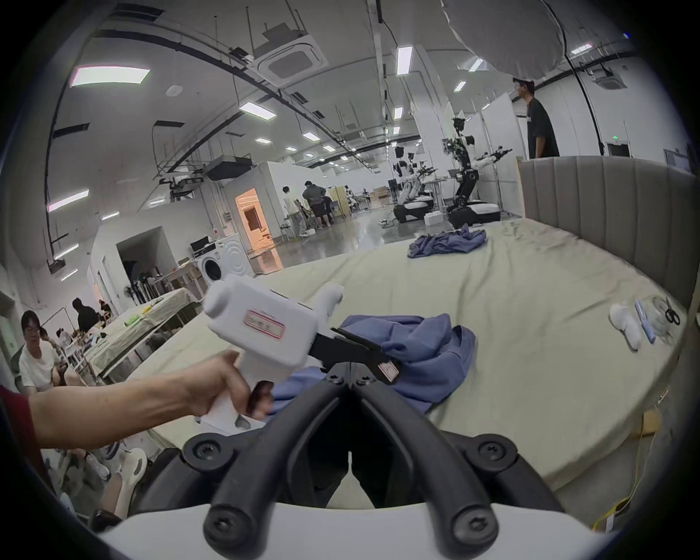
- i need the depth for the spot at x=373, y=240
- 137.5 inches
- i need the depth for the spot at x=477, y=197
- 141.8 inches
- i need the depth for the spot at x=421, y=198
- 160.3 inches
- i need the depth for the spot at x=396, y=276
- 28.4 inches
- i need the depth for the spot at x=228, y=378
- 7.1 inches
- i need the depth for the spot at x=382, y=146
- 266.3 inches
